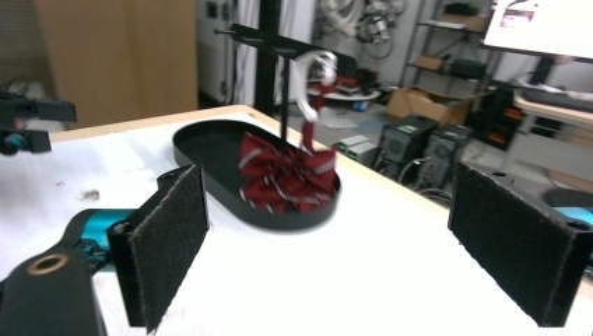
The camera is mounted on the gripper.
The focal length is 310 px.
camera range to point (365,63):
3.50 m
camera range to point (539,223):
0.07 m
camera range to point (153,69):
1.78 m
camera range to point (204,256):
0.31 m
camera range to point (295,237):
0.35 m
camera range to point (406,48):
3.14 m
point (148,16) ↔ point (539,223) distance:
1.98 m
